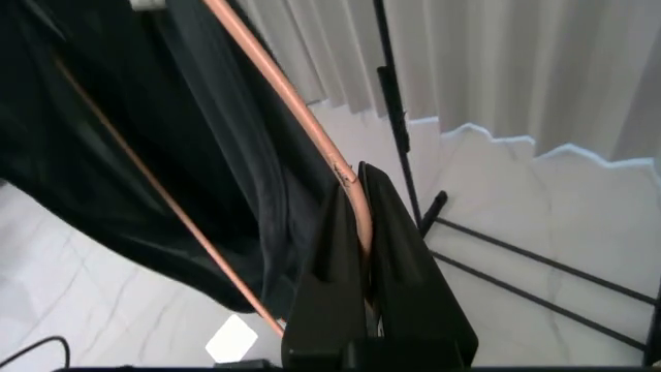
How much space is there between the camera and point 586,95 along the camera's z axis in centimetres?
112.6

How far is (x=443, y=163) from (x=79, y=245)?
6.837ft

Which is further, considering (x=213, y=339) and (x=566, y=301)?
(x=213, y=339)

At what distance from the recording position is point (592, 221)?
44.33 inches

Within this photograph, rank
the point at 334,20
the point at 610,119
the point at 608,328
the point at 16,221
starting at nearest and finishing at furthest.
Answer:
the point at 608,328, the point at 610,119, the point at 334,20, the point at 16,221

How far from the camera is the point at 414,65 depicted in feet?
4.850

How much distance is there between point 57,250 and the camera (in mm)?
1986

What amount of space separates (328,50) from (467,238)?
43.05 inches

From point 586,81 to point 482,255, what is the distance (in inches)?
26.66

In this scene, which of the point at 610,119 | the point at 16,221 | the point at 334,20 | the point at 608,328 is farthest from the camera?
the point at 16,221

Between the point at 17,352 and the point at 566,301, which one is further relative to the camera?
the point at 17,352

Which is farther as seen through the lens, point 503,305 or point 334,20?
point 334,20

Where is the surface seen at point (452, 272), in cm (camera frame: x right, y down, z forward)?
(44.8, 31.1, 116.4)

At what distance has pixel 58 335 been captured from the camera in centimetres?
156.0

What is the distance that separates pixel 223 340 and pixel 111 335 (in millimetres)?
594

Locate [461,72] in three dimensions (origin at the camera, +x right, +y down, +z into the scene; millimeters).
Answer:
(560, -458, 1366)

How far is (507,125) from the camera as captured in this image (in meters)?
1.400

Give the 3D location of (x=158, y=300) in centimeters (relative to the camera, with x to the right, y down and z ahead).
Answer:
(-76.0, 53.1, 151.0)

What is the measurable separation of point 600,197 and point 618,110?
0.306 meters

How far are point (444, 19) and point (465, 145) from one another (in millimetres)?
558

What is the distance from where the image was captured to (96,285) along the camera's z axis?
5.559ft

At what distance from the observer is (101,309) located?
158.5cm

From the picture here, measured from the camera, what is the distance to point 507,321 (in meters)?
1.020
